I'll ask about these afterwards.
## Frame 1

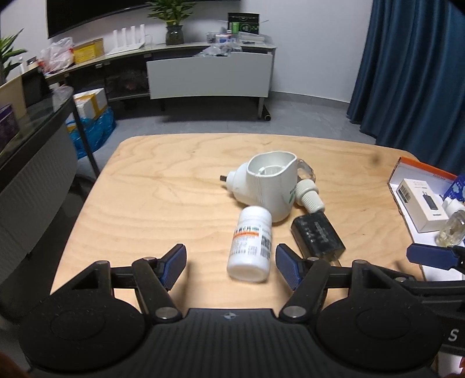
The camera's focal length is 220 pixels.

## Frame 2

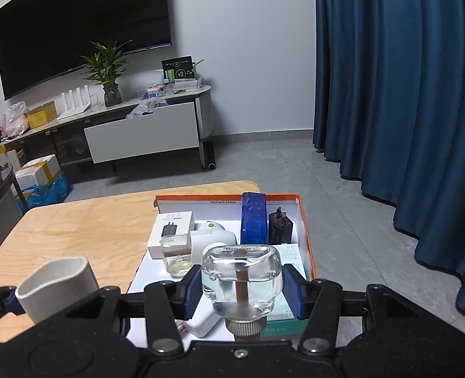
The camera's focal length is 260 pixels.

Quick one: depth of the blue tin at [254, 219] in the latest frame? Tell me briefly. Around 31.5 cm.
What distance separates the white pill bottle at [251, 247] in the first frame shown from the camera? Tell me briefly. Approximately 15.5 cm.
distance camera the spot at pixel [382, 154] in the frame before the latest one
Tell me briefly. 32.8 cm.
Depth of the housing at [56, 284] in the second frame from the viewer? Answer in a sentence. The housing at [56, 284] in the second frame sits about 12.2 cm away.
